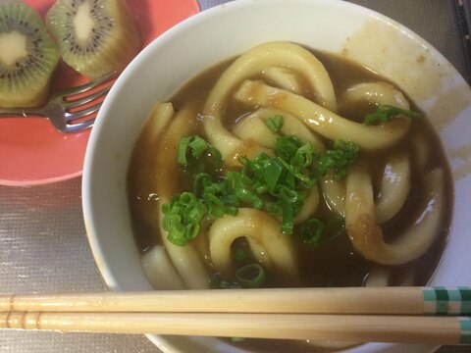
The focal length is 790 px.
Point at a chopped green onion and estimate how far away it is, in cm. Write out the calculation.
Position in the image: (389, 115)
Opposite edges: (365, 118), (419, 113)
Size in the image = √((419 − 365)² + (118 − 113)²) = 54 px
Actual size ≈ 2.2 cm
Distance from the camera = focal length × actual size / size in the image = 790 × 2.2 / 54 = 32.2 cm
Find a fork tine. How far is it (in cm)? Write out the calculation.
Position in the image: (87, 85)
Opposite edges: (61, 94), (116, 74)
Size in the image = √((116 − 61)² + (94 − 74)²) = 59 px
Actual size ≈ 2.9 cm
Distance from the camera = focal length × actual size / size in the image = 790 × 2.9 / 59 = 38.8 cm
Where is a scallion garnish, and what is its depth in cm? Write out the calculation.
Position in the image: (251, 183)
Opposite edges: (163, 207), (357, 152)
Size in the image = √((357 − 163)² + (207 − 152)²) = 202 px
Actual size ≈ 7.9 cm
Distance from the camera = focal length × actual size / size in the image = 790 × 7.9 / 202 = 30.9 cm
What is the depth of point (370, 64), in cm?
34.2
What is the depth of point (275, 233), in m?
0.31
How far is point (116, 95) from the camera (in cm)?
30.7
